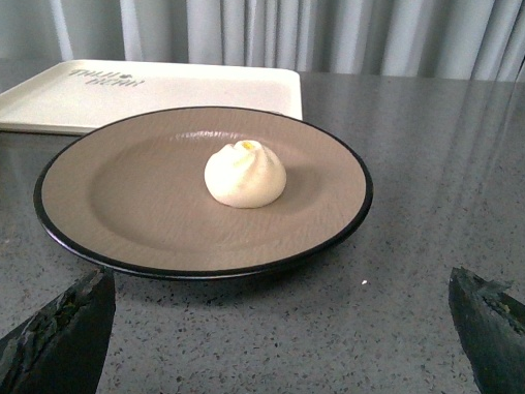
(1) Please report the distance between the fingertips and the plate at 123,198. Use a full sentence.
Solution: The separation between the fingertips and the plate at 123,198 measures 8.4 inches.
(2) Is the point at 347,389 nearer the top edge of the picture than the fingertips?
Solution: No.
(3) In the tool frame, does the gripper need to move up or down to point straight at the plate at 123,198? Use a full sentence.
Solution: For pointing at the plate at 123,198, the required vertical shift in the tool frame is down.
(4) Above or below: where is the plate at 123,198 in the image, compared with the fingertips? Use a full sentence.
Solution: In the image, the plate at 123,198 is above the fingertips.
